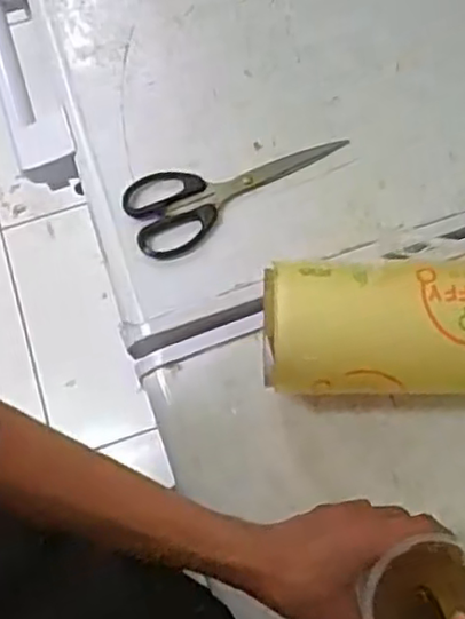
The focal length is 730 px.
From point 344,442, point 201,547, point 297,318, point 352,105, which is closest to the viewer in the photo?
point 201,547

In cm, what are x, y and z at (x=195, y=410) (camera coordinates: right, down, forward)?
(-2.9, 8.0, 59.1)

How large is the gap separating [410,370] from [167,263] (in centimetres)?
22.9

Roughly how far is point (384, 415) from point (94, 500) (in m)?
0.263

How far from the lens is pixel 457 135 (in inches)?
25.14

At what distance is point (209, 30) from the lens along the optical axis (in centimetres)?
68.0

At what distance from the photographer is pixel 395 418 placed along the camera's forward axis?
0.569 meters

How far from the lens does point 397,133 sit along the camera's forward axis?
0.637 meters

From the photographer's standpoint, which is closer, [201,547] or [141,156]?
[201,547]

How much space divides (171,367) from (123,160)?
19.3cm

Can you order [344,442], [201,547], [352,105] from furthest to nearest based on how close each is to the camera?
[352,105] > [344,442] > [201,547]

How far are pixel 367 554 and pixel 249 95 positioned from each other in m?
0.404

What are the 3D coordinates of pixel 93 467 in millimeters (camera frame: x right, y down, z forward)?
(-72, 82, 392)

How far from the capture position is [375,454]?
0.569 m

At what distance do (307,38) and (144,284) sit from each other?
281mm

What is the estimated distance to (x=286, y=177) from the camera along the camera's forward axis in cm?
63.0

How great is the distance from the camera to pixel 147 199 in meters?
0.631

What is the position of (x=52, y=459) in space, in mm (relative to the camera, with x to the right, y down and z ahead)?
(-91, 75, 382)

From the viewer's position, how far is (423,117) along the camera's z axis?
645mm

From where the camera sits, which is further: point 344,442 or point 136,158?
point 136,158

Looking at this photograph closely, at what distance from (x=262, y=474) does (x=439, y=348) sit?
0.177 metres

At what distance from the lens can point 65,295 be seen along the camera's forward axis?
1549 millimetres

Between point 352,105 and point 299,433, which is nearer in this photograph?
point 299,433
